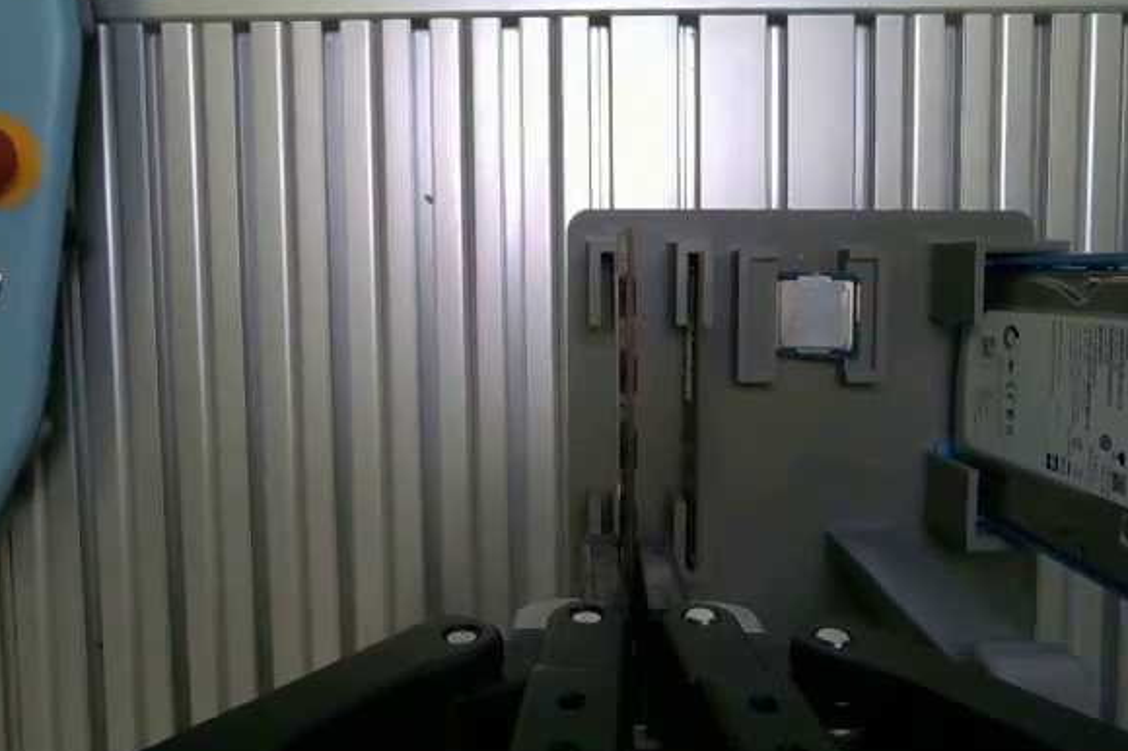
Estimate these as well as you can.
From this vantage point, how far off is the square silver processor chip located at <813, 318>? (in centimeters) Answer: The camera is 33 cm from the square silver processor chip located at <813, 318>.
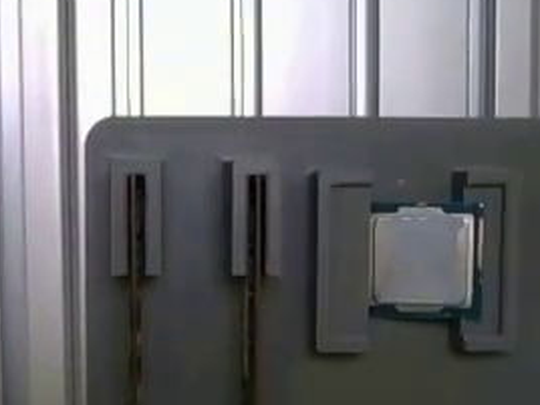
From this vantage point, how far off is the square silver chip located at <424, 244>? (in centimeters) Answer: The camera is 25 cm from the square silver chip located at <424, 244>.
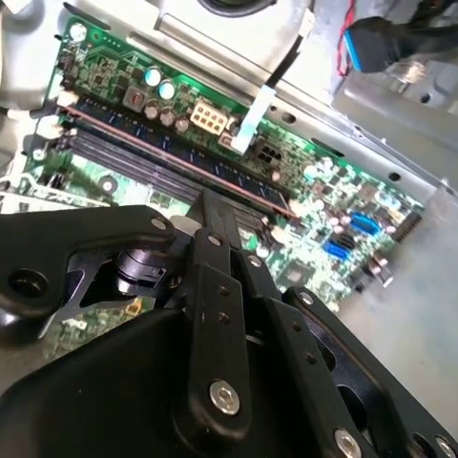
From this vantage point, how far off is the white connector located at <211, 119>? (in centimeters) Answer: The camera is 21 cm from the white connector located at <211, 119>.
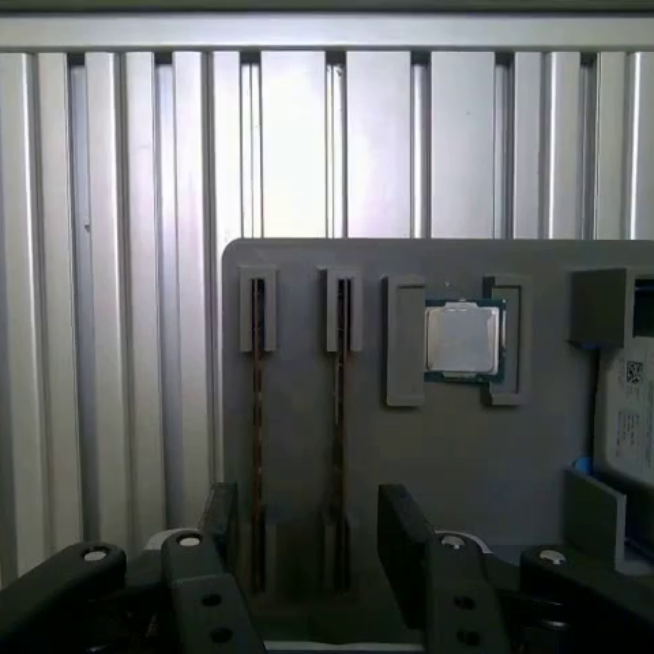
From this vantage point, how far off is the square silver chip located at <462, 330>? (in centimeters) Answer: The camera is 24 cm from the square silver chip located at <462, 330>.
